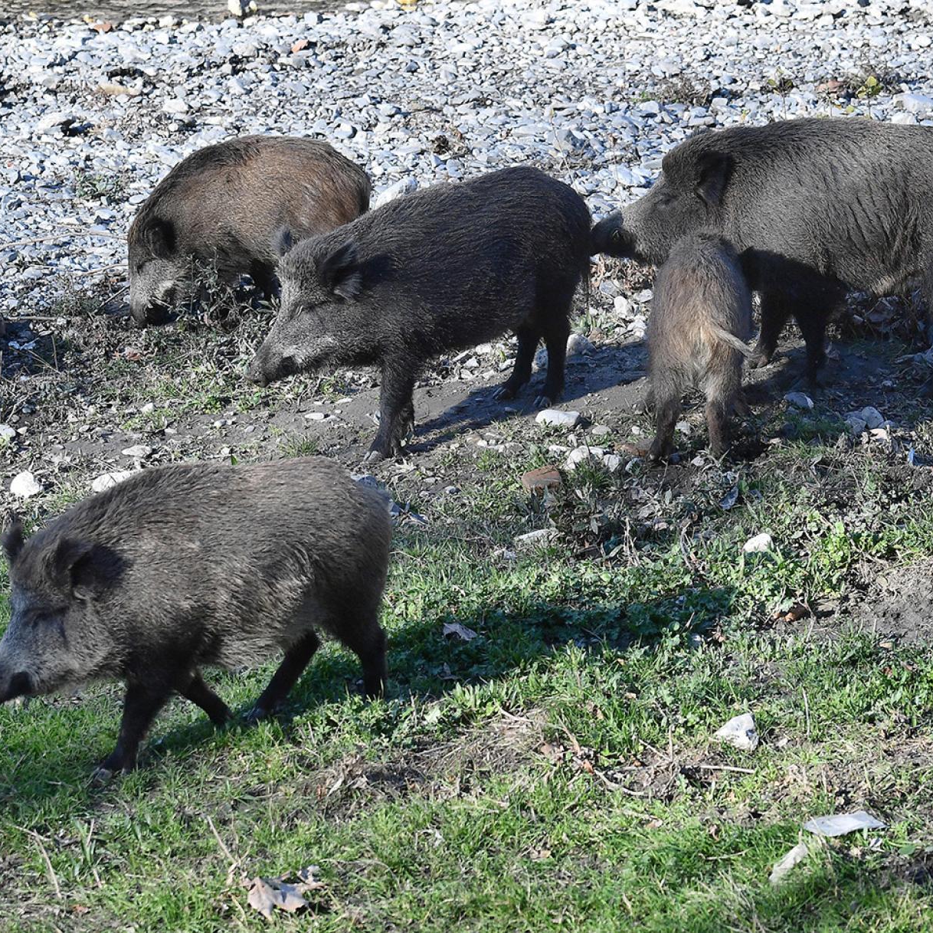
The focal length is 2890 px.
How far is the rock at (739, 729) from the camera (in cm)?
935.2
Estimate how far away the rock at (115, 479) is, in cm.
1471.9
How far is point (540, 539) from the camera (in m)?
12.92
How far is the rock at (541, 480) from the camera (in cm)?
1399.2
